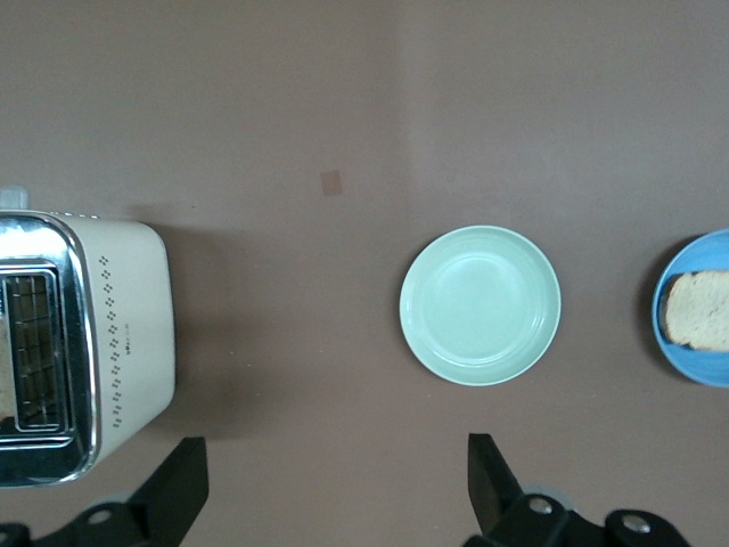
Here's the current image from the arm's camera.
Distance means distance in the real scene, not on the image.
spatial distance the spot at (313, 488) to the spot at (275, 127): 46.9 centimeters
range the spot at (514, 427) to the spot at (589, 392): 10.8 centimeters
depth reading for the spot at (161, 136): 54.8 centimeters
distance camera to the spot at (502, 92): 54.5 centimeters
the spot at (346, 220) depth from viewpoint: 55.6 centimeters
